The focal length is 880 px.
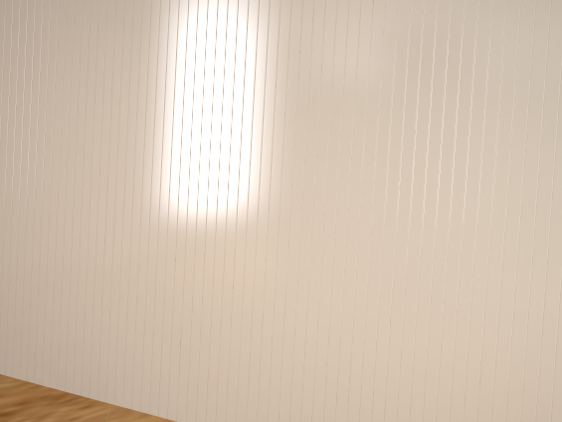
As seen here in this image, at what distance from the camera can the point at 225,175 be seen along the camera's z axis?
3658 mm

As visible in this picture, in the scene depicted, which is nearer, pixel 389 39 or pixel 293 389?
pixel 389 39

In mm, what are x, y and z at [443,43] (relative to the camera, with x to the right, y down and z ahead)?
(583, -603, 3146)

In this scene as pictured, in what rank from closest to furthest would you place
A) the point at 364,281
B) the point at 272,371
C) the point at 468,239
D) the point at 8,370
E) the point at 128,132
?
the point at 468,239
the point at 364,281
the point at 272,371
the point at 128,132
the point at 8,370

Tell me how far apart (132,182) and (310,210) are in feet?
2.99

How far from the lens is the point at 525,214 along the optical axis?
9.92 feet

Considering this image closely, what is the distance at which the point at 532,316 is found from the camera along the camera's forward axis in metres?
3.02

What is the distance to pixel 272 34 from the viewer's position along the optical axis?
3.51m

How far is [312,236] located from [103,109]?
1208 mm

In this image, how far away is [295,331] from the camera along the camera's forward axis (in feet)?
11.5

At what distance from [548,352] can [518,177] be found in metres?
0.60

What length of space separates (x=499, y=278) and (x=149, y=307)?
1583 millimetres

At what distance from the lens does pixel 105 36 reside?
3.96 metres

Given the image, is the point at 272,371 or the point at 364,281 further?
the point at 272,371

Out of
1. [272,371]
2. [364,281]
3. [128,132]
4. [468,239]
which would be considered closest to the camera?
[468,239]

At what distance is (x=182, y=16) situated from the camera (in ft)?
12.3

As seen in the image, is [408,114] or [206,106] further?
[206,106]

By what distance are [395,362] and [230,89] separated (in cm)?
129

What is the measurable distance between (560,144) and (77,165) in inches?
86.6

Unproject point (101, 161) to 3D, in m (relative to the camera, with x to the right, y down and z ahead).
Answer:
(-0.82, -0.23, 4.01)

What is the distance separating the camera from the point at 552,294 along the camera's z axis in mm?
2988

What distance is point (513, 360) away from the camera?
3066 mm

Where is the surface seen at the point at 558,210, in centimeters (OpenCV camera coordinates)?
(94, 0, 296)
